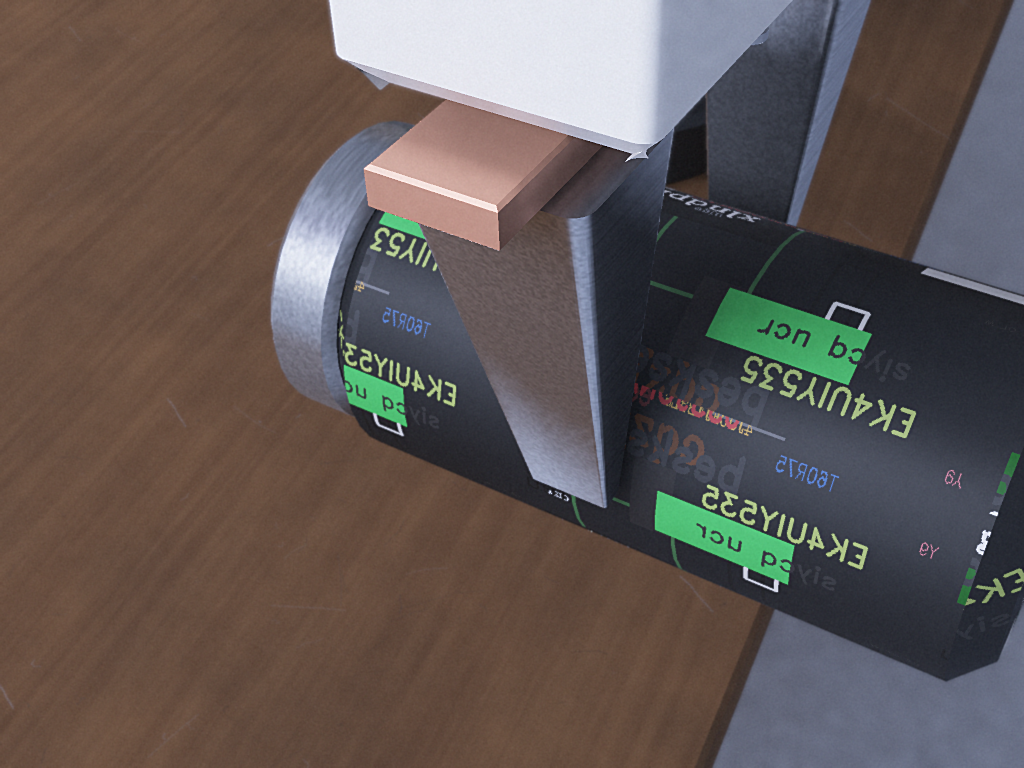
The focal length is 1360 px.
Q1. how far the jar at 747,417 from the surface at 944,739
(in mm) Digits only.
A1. 1078

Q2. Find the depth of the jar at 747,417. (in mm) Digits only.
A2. 205

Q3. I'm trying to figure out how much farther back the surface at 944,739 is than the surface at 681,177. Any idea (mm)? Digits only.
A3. 577

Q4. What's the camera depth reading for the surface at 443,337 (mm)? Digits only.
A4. 227

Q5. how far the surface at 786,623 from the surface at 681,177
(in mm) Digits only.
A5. 758

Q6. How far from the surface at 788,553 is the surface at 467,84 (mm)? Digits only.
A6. 94

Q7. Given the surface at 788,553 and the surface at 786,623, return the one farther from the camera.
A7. surface at 786,623

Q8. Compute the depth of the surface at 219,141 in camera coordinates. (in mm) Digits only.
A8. 641

